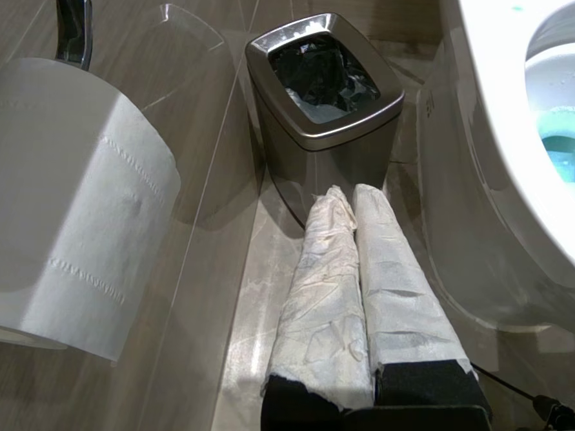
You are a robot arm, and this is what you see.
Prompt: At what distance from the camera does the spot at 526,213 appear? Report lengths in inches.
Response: 14.0 inches or so.

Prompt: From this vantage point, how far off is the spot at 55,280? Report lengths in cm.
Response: 14.9 centimetres from the camera.

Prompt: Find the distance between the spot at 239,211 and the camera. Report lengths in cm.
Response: Depth: 73.1 centimetres.

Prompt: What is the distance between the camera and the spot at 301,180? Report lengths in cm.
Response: Estimated at 66.9 centimetres.

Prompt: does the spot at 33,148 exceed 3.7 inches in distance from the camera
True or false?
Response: True.

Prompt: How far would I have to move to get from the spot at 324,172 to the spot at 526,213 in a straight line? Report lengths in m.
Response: ~0.325 metres

